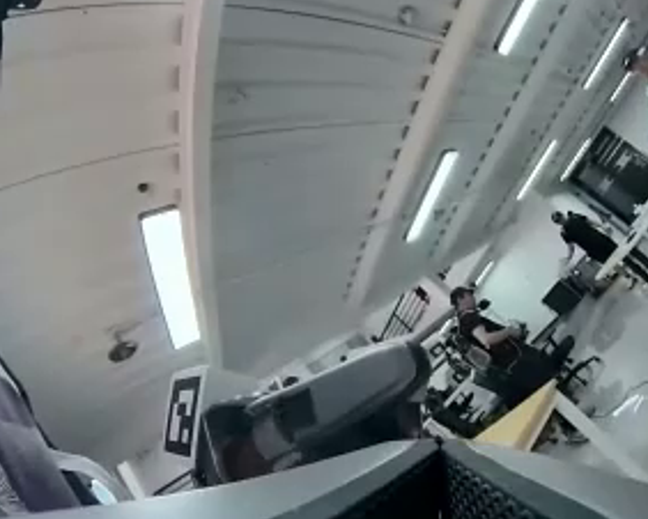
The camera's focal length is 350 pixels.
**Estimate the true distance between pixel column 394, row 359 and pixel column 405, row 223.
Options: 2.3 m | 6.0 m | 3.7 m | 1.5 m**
3.7 m

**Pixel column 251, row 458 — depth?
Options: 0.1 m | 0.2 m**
0.2 m

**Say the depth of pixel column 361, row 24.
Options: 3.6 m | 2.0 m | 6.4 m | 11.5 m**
2.0 m

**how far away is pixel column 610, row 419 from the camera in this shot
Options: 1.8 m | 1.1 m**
1.8 m

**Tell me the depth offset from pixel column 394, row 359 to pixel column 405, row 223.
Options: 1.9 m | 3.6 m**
3.6 m

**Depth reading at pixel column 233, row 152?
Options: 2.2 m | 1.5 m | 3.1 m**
2.2 m

